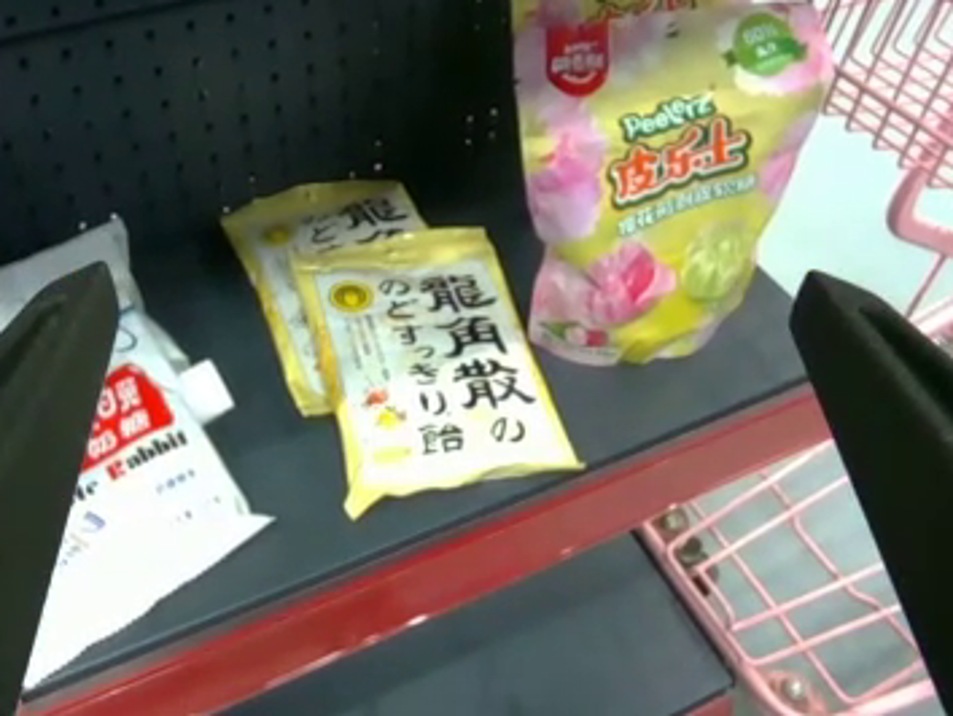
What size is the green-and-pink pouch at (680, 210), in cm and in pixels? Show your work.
Physical span ≈ 20.2 cm
Opposite edges: (670, 13), (688, 355)
Span in the image = √((688 − 670)² + (355 − 13)²) = 342 px
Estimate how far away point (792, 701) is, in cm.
79.4
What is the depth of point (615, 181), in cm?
47.0
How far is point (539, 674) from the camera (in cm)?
81.1
